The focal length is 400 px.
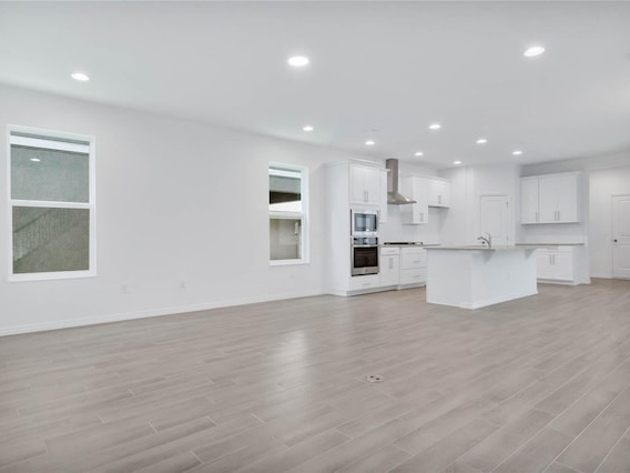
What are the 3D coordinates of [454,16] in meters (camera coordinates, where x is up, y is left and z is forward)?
(1.66, -1.05, 3.04)

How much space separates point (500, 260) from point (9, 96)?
7.10 meters

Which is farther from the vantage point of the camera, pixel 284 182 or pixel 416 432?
pixel 284 182

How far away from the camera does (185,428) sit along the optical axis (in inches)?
87.6

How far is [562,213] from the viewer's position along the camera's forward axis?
908cm

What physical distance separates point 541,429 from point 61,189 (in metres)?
5.33

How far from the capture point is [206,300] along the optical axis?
587 cm

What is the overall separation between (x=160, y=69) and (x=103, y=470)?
3.50m

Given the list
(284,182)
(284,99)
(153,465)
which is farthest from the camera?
(284,182)

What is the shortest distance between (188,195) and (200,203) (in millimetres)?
216

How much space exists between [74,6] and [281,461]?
129 inches

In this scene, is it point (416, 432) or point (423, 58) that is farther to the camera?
point (423, 58)

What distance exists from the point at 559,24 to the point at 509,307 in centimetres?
409

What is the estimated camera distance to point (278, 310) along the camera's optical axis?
19.0 feet

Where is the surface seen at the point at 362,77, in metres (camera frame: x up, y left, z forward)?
(1.66, -0.49, 4.17)

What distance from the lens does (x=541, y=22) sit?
316cm

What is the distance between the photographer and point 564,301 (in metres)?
6.60

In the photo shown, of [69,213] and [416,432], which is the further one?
[69,213]

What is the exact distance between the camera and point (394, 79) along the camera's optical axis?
4.25 meters

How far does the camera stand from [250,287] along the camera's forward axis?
639 centimetres

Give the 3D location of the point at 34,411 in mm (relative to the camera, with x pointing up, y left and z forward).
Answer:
(-1085, 1741, 2428)

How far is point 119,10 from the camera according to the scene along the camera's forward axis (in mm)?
2893

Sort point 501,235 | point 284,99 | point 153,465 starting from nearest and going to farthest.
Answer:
point 153,465, point 284,99, point 501,235
